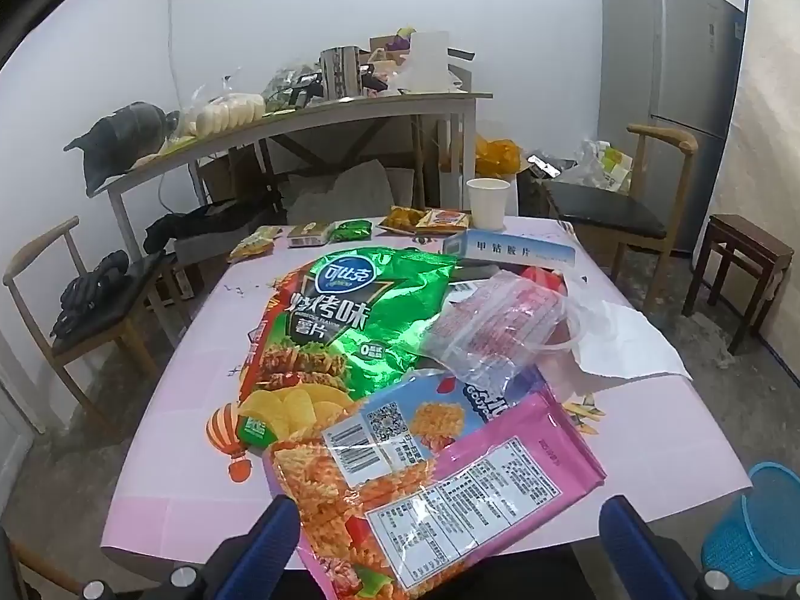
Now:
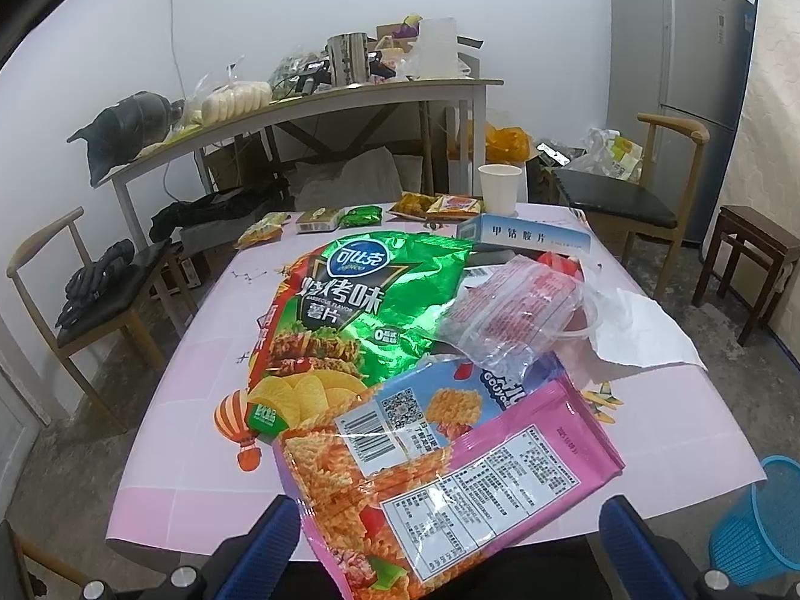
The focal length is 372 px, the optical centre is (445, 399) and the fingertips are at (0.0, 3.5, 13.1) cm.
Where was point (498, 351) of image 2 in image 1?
[480, 365]
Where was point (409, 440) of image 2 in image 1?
[393, 452]
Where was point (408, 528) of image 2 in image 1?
[393, 538]
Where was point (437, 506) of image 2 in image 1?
[420, 516]
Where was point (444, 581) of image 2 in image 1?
[428, 588]
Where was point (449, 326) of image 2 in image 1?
[433, 340]
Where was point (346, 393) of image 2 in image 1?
[333, 406]
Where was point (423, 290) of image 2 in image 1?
[408, 305]
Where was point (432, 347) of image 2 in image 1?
[417, 361]
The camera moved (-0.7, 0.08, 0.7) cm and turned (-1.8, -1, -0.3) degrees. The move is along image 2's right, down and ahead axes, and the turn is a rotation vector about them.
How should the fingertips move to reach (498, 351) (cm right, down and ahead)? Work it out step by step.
In image 1: (480, 365)
Lens distortion: too large to triangulate
Depth by eye: about 25.5 cm
Right of the camera = (x - centre x) * depth / focal length = (498 - 445) * 25.5 / 372 = 3.6 cm
Down from the camera = (y - centre y) * depth / focal length = (351 - 399) * 25.5 / 372 = -3.3 cm
Offset = (right, down, depth) - fingertips = (3.6, -3.3, 25.5) - (0.0, 3.5, 13.1) = (3.6, -6.8, 12.4) cm
Between the fingers? no
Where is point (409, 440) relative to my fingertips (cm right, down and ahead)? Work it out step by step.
In image 1: (393, 452)
Lens distortion: small
Corrected for the turn = (393, 452) rotated by (1.8, 1, 0.3) degrees = (400, 440)
Shift in x = 400 - 409 = -9 px, too small to triangulate
Depth by eye: about 24.6 cm
Right of the camera = (x - centre x) * depth / focal length = (409 - 445) * 24.6 / 372 = -2.4 cm
Down from the camera = (y - centre y) * depth / focal length = (440 - 399) * 24.6 / 372 = 2.7 cm
Offset = (right, down, depth) - fingertips = (-2.4, 2.7, 24.6) - (0.0, 3.5, 13.1) = (-2.4, -0.8, 11.5) cm
Between the fingers? no
